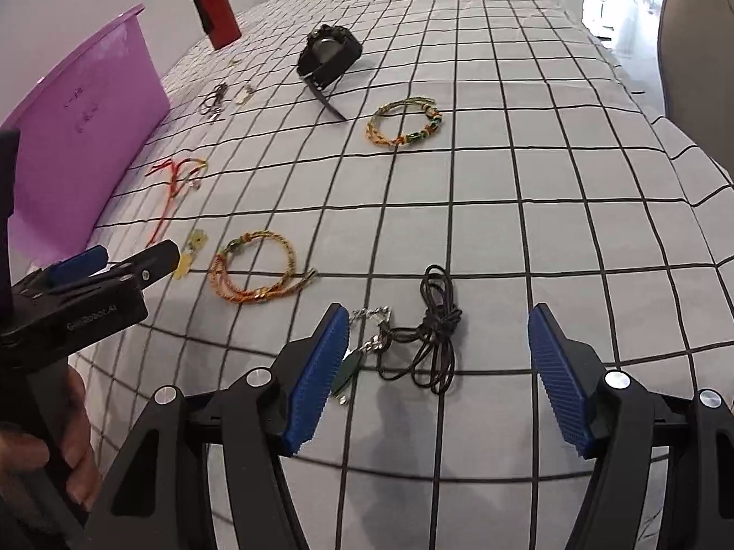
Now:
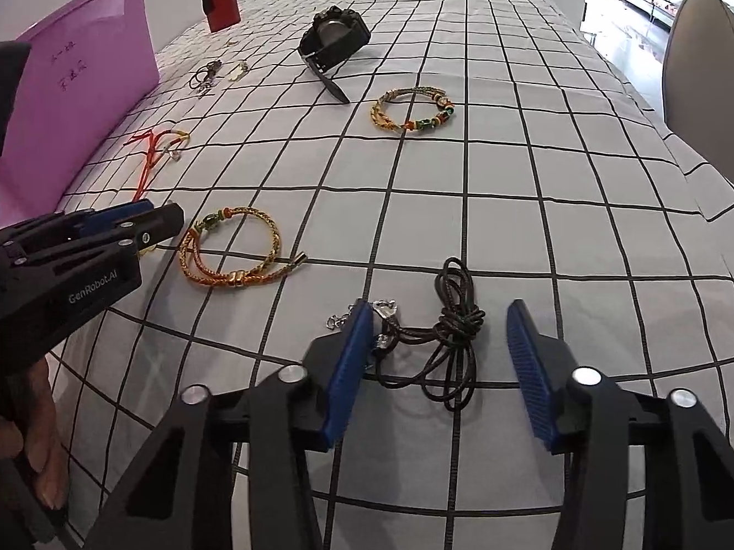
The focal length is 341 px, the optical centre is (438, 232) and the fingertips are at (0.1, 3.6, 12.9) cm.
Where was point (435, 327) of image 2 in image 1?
[418, 327]
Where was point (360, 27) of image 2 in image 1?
[351, 42]
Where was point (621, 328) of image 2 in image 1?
[592, 320]
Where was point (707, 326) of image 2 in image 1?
[681, 314]
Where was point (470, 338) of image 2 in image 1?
[449, 335]
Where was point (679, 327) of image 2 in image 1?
[650, 317]
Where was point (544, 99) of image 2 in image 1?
[529, 96]
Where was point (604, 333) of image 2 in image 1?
[574, 326]
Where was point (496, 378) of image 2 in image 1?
[475, 367]
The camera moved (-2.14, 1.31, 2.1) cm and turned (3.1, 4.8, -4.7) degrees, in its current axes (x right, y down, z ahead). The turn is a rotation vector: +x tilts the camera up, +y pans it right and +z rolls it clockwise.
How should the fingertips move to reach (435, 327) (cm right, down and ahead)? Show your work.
Same point in image 1: (418, 327)
Lens distortion: small
Without the rotation = (418, 327) rotated by (-3.1, -4.8, 4.7) degrees = (380, 345)
Shift in x = 380 - 435 = -55 px
Pixels from centre = 380 - 438 = -58 px
Depth = (focal length * move right - pixels from centre * move ahead) / shift = (341 * (-2.14) - (-58) * 2.1) / (-55) = (-729.74 - (-121.8)) / (-55) = -607.94 / (-55) = 11.1 cm
Right of the camera = (x - centre x) * depth / focal length = (435 - 438) * 11.1 / 341 = -0.1 cm
Down from the camera = (y - centre y) * depth / focal length = (327 - 232) * 11.1 / 341 = 3.1 cm
Offset = (right, down, depth) - fingertips = (-0.1, 3.1, 11.1) - (0.1, 3.6, 12.9) = (-0.2, -0.5, -1.8) cm
Between the fingers? yes
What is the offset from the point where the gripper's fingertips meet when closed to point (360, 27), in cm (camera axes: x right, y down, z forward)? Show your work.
Same point in image 1: (351, 42)
Lens distortion: too large to triangulate
Depth by eye ~ 26.0 cm
Right of the camera ~ -7.0 cm
Down from the camera ~ -18.5 cm
Offset = (right, down, depth) - fingertips = (-7.0, -18.5, 26.0) - (0.1, 3.6, 12.9) = (-7.1, -22.1, 13.1) cm
Between the fingers? no
